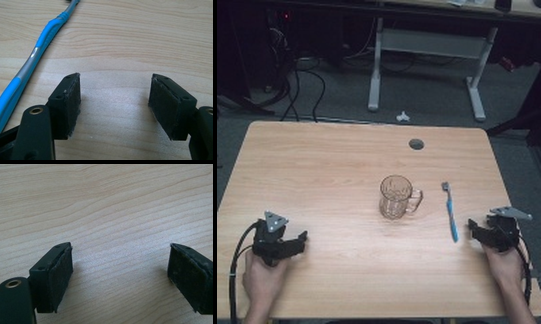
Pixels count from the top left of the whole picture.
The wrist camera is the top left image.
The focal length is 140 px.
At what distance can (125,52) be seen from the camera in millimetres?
133

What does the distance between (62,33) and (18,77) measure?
62 mm

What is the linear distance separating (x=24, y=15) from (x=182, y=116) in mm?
176

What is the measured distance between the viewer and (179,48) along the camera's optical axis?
0.137 meters

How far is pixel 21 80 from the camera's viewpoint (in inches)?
4.10

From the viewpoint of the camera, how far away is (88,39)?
13.9cm

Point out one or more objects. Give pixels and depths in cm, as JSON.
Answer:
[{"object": "toothbrush", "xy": [26, 70], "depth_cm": 10.9}]

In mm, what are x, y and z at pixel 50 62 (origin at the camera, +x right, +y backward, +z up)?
(-48, -125, 15)

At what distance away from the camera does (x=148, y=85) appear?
0.382ft

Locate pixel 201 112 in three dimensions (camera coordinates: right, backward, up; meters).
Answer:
(0.041, -0.063, -0.014)

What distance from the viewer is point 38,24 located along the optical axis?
0.147 metres

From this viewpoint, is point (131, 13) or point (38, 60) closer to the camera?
point (38, 60)

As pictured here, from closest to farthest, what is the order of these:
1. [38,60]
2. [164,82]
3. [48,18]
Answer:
[164,82]
[38,60]
[48,18]

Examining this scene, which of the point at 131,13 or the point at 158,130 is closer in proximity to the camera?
the point at 158,130

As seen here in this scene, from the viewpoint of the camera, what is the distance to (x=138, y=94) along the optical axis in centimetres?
11.2

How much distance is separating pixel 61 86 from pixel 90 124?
0.038 metres

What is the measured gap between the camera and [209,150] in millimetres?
51

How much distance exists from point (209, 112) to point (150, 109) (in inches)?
1.81
